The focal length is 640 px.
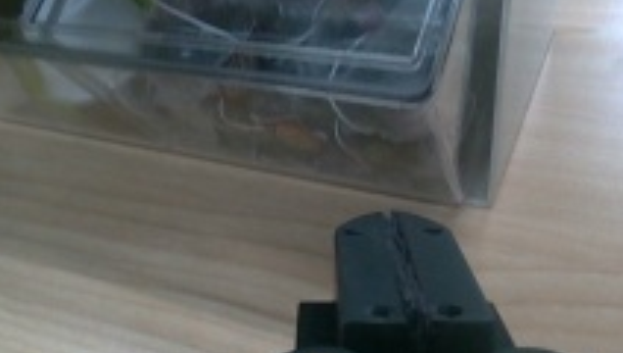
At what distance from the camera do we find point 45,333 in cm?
21.9

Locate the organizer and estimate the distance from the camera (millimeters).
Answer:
(301, 54), 169 millimeters

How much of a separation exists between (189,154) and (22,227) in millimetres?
74

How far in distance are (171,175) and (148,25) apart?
0.079 meters

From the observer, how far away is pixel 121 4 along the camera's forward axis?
242 mm

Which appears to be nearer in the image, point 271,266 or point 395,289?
point 395,289

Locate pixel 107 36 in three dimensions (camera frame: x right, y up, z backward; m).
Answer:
(-0.066, 0.045, -0.213)

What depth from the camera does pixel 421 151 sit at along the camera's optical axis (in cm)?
19.0

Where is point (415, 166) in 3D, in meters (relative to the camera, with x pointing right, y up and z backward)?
(0.033, 0.003, -0.203)

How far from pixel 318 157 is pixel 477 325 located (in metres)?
0.152

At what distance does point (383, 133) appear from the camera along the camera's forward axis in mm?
187

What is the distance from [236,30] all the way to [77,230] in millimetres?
113

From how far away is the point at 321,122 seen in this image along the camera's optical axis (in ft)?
0.643

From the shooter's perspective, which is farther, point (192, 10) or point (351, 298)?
point (192, 10)

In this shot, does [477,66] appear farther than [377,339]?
Yes

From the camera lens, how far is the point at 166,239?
24.3 cm

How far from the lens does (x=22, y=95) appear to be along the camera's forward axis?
0.897 ft

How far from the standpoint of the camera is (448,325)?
3.04 inches
